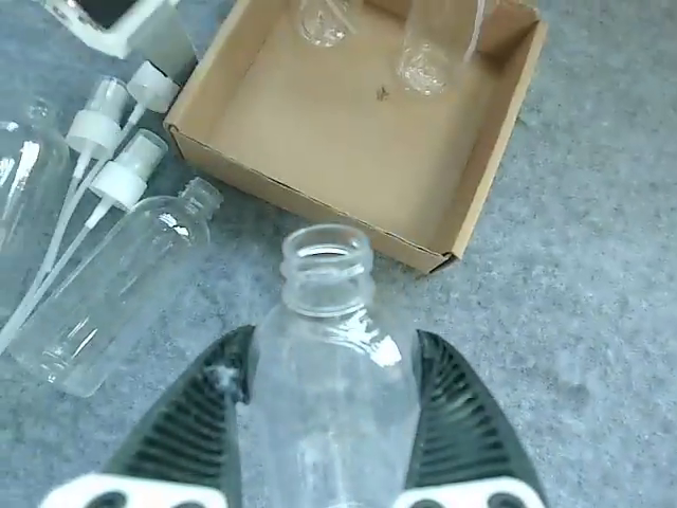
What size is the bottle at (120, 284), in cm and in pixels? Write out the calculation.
Physical span ≈ 12.4 cm
Endpoints: (42, 378), (206, 182)
Apparent span = √((206 − 42)² + (378 − 182)²) = 256 px
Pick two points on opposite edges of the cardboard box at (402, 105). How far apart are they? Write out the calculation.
Physical span ≈ 15.2 cm
Endpoints: (223, 25), (502, 151)
Apparent span = √((502 − 223)² + (151 − 25)²) = 306 px
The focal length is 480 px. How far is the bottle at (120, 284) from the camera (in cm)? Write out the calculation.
Depth = focal length × physical span ÷ apparent span = 480 × 12.4 ÷ 256 = 23.2 cm
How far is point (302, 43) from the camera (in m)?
0.288
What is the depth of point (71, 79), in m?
0.267
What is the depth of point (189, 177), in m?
0.262
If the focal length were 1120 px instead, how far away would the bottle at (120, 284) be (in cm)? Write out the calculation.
Depth = focal length × physical span ÷ apparent span = 1120 × 12.4 ÷ 256 = 54.2 cm
